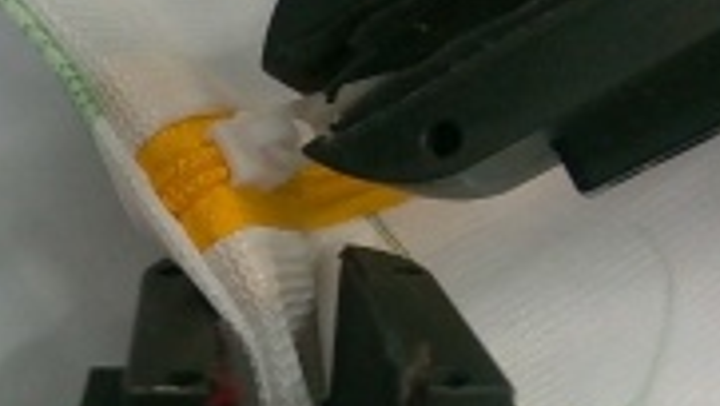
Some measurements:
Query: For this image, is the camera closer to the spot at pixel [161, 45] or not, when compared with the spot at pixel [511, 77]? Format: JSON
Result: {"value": false}
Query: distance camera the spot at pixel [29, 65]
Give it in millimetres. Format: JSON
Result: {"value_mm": 113}
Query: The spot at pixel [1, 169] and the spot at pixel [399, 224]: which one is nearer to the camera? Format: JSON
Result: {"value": "spot at pixel [1, 169]"}
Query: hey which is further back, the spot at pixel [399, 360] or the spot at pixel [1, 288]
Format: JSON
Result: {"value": "spot at pixel [1, 288]"}
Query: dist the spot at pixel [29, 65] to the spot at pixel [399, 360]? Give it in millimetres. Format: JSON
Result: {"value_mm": 67}
